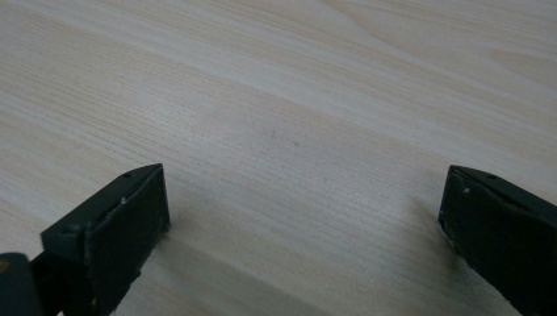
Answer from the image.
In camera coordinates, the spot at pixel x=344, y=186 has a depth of 4.3 in.
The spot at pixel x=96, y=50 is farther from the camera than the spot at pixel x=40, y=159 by 1.0 in.
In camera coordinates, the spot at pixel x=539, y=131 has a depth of 4.8 in.
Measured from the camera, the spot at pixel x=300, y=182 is 4.3 in away.
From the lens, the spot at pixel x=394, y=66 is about 5.4 in away.
